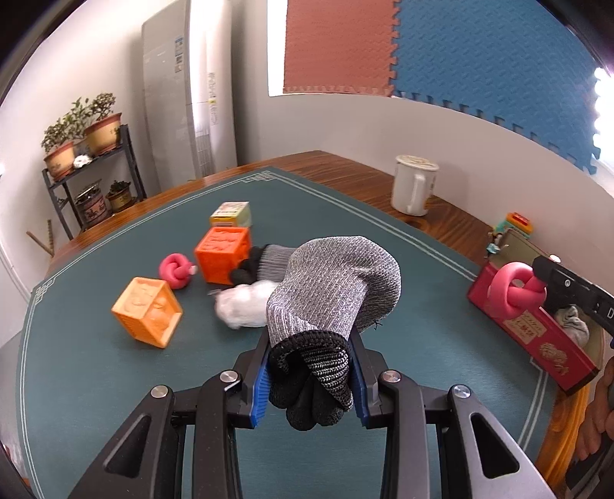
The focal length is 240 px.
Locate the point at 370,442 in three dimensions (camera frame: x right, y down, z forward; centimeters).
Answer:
(4.9, 14.1, 15.0)

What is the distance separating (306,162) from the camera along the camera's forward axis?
26.44 inches

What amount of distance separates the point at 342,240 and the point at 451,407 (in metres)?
0.10

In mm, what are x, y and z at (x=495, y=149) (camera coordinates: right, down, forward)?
(385, -249, 328)

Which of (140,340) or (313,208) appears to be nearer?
(140,340)

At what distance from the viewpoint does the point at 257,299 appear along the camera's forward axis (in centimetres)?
21.8

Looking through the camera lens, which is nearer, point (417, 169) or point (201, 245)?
point (201, 245)

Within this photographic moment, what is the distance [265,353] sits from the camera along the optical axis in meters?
0.09

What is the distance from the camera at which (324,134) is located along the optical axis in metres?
0.75

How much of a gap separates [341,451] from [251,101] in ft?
4.82

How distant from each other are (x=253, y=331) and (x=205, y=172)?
1.18 m

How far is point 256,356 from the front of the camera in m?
0.09

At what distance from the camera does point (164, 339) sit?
8.37 inches

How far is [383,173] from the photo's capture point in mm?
609

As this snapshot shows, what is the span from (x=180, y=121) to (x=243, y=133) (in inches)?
18.09

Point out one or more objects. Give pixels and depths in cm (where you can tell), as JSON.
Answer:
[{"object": "small yellow box", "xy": [230, 215], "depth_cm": 33.2}, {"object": "black cuff", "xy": [311, 339], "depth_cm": 9.1}, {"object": "white wad", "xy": [244, 305], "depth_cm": 21.5}, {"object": "plant shelf", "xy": [88, 173]}, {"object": "white mug", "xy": [413, 188], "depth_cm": 37.8}]

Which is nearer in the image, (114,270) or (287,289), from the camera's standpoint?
(287,289)

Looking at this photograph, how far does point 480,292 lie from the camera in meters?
0.24
